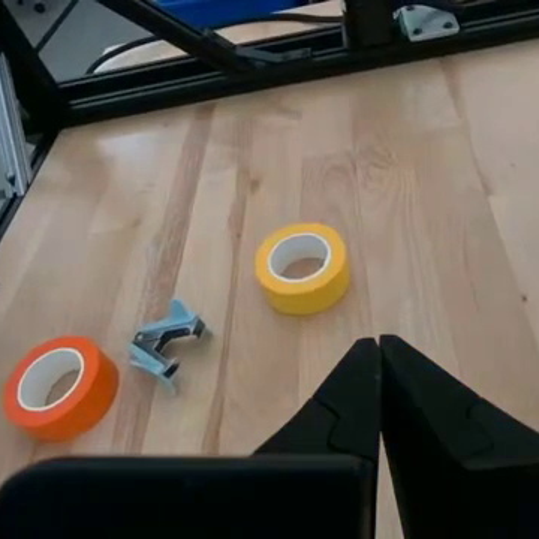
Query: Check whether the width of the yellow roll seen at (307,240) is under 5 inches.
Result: Yes.
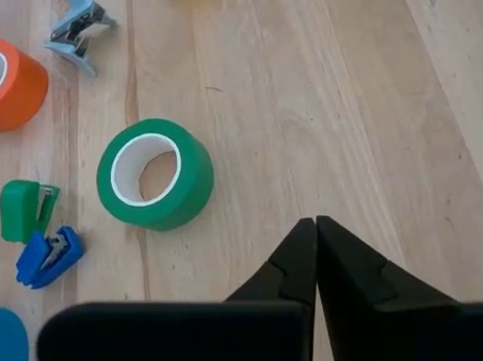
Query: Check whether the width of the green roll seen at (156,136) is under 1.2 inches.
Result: No.
